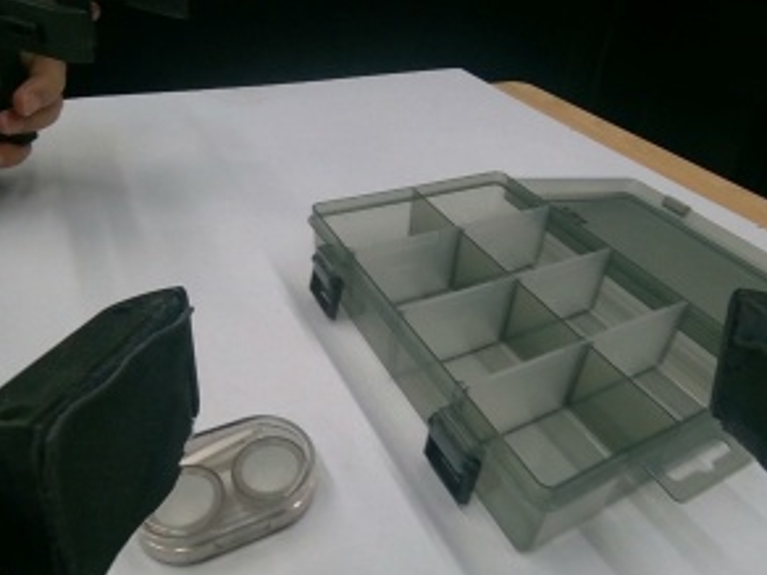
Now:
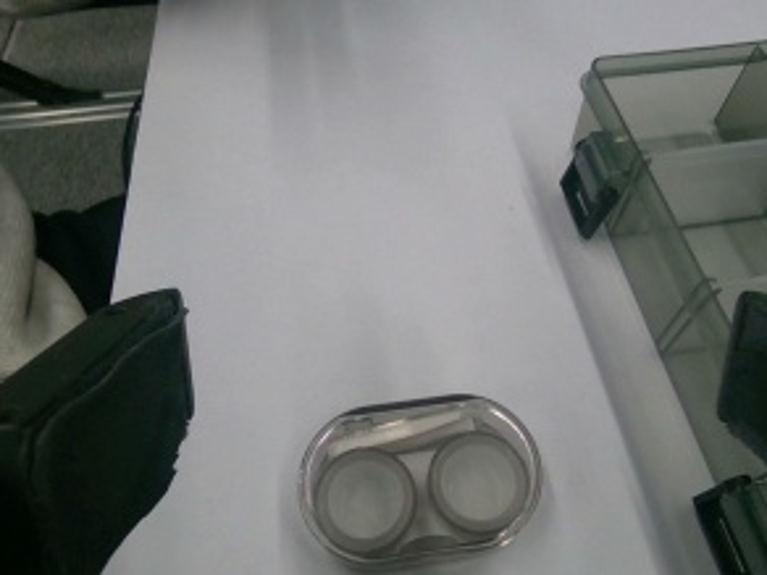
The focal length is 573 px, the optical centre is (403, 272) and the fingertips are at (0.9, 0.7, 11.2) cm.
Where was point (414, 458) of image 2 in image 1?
[221, 466]
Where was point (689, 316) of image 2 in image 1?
[400, 345]
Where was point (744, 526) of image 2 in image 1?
[442, 437]
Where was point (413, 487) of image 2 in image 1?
[221, 483]
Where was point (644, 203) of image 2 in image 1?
[361, 283]
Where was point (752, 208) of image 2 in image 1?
[438, 284]
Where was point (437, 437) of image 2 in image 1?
[237, 448]
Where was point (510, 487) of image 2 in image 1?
[293, 467]
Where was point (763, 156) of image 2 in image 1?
[427, 244]
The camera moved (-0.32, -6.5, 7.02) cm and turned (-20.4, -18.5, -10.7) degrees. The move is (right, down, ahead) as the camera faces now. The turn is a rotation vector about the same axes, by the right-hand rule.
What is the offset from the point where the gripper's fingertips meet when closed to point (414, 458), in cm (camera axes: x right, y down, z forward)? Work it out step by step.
In image 1: (221, 466)
Lens distortion: small
With the camera's turn undone = (221, 466) rotated by (20.4, 18.5, 10.7) degrees = (405, 234)
Shift in y = 234 - 458 = -224 px
Pixels from centre = 234 - 272 = -38 px
Depth = (focal length · move down - pixels from centre · move ahead) / shift = (573 · (-6.5) - (-38) · 7.02) / (-224) = (-3724.5 - (-266.76)) / (-224) = -3457.74 / (-224) = 15.4 cm
Right of the camera = (x - centre x) · depth / focal length = (414 - 403) · 15.4 / 573 = 0.3 cm
Down from the camera = (y - centre y) · depth / focal length = (458 - 272) · 15.4 / 573 = 5.0 cm
From the fingertips = (right, down, depth) - fingertips = (0.3, 5.0, 15.4) - (0.9, 0.7, 11.2) = (-0.6, 4.3, 4.2) cm
Between the fingers? no
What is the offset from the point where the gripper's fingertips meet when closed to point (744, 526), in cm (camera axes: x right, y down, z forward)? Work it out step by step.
In image 1: (442, 437)
Lens distortion: small
With the camera's turn undone = (442, 437) rotated by (20.4, 18.5, 10.7) degrees = (620, 254)
Shift in y = 254 - 526 = -272 px
Pixels from centre = 254 - 272 = -18 px
Depth = (focal length · move down - pixels from centre · move ahead) / shift = (573 · (-6.5) - (-18) · 7.02) / (-272) = (-3724.5 - (-126.36)) / (-272) = -3598.14 / (-272) = 13.2 cm
Right of the camera = (x - centre x) · depth / focal length = (744 - 403) · 13.2 / 573 = 7.9 cm
Down from the camera = (y - centre y) · depth / focal length = (526 - 272) · 13.2 / 573 = 5.9 cm
From the fingertips = (right, down, depth) - fingertips = (7.9, 5.9, 13.2) - (0.9, 0.7, 11.2) = (7.0, 5.2, 2.0) cm
Between the fingers? no
